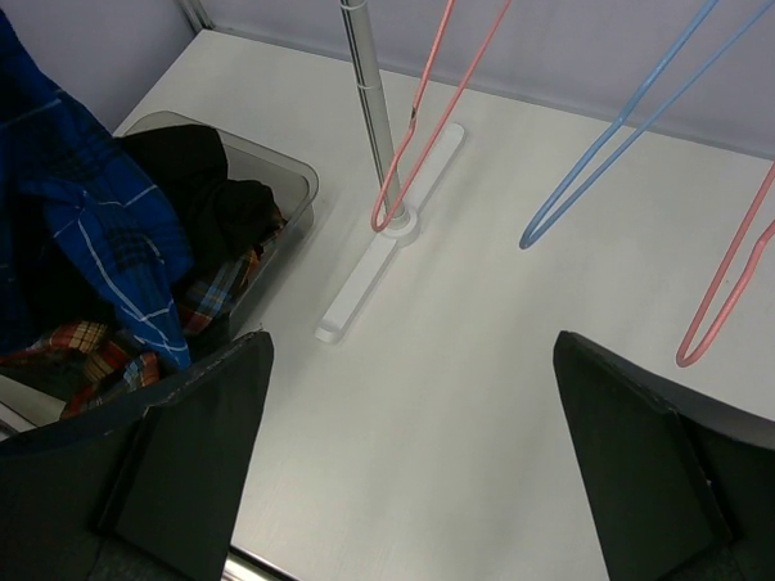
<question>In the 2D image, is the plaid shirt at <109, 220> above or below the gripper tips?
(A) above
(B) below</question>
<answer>A</answer>
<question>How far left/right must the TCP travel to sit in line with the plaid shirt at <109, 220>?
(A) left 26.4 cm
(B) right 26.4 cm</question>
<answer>A</answer>
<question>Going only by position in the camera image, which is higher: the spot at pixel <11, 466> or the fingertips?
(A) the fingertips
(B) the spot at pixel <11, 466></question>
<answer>A</answer>
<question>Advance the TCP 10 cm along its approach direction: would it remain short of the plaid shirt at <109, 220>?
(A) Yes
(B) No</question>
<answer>A</answer>
